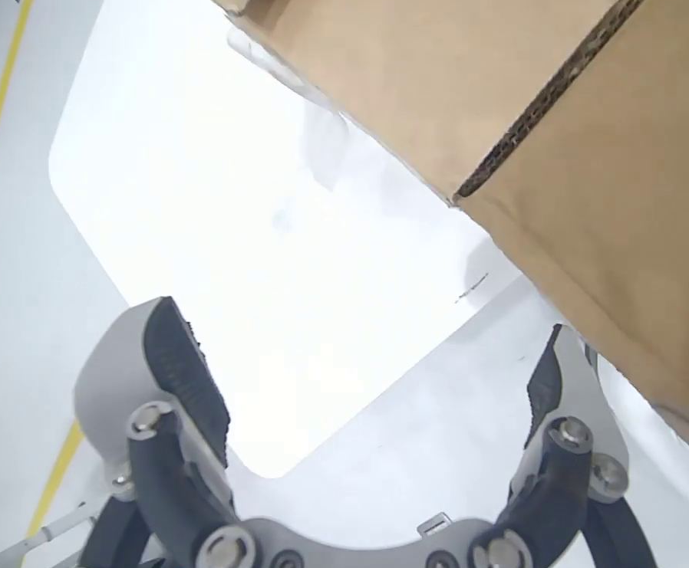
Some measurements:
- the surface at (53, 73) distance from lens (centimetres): 162.8
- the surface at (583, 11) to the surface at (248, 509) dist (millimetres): 1652
